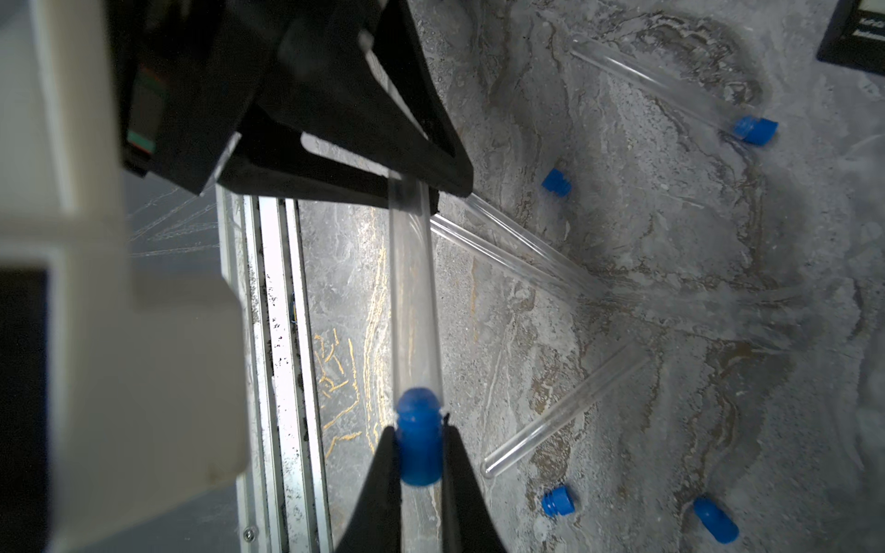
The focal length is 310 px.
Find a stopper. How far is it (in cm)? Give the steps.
Location: (421, 454)
Endpoints: (397, 437), (442, 436)
Size in the image = √((442 - 397)² + (437 - 436)²) = 45 px
Physical size ≈ 1.3 cm
Depth = focal length × physical size / size in the image = 310 × 1.3 / 45 = 9.0 cm
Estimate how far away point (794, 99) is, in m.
0.233
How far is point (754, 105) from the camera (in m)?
0.237
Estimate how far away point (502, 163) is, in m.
0.268
